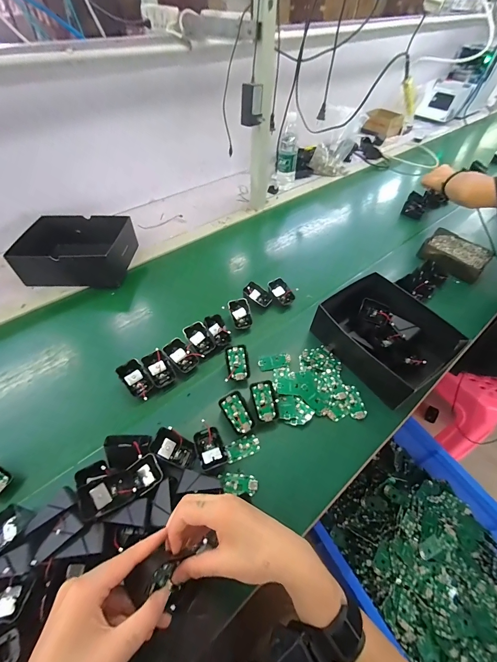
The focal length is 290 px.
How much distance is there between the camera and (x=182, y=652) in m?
0.344

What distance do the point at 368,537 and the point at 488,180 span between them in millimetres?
894

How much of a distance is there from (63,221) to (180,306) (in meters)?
0.392

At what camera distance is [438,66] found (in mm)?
1659

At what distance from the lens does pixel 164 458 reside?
0.460 metres

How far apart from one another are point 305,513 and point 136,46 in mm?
1238

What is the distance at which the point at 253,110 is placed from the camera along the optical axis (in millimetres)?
747

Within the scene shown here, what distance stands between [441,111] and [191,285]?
1.763 m

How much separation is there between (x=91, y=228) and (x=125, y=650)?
0.886 m

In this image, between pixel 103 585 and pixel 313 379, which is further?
pixel 313 379

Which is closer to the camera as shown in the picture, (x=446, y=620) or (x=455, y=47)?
(x=446, y=620)

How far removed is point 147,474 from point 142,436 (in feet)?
0.191

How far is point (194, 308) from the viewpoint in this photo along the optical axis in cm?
101.4

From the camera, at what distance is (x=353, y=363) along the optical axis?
625 millimetres

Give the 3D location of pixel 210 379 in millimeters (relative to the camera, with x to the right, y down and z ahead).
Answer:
(-73, 93, 563)

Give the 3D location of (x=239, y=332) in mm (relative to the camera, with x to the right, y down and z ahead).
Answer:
(-19, 3, 659)

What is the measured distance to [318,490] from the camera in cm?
46.5

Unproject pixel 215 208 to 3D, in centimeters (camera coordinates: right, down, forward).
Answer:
(-11.7, -43.1, 103.0)

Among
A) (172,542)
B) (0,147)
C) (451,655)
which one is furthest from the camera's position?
(0,147)

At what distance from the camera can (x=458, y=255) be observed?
2.568 feet

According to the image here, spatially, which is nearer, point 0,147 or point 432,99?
point 0,147

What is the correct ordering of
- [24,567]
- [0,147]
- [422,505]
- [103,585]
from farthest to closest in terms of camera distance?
1. [0,147]
2. [422,505]
3. [24,567]
4. [103,585]

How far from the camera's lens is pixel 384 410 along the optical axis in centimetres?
54.0
